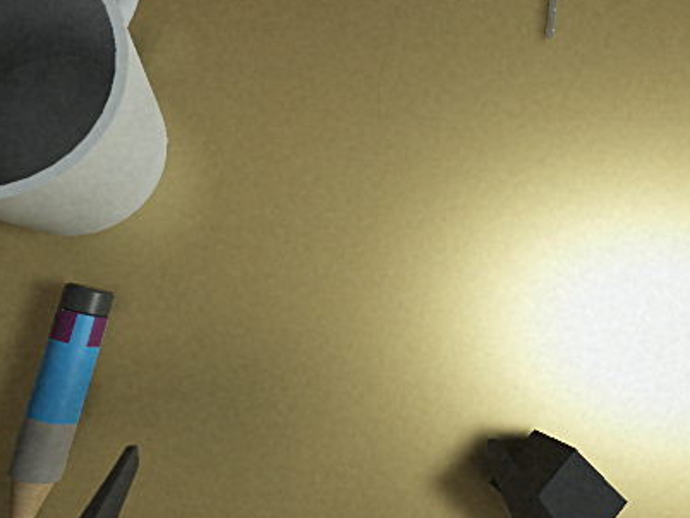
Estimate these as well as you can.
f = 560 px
Operator: How far into the scene is the block at (568,487), counting from the camera?
Robot: 21.8 centimeters.
Operator: How far into the scene is the mug at (18,69), counting from the camera?
Robot: 21.0 centimeters.
Operator: How far into the scene is the marker at (55,402), counting from the camera?
Robot: 19.5 centimeters.
Operator: How far into the scene is the spot at pixel (290,210), counting from the camera?
Robot: 23.2 centimeters.
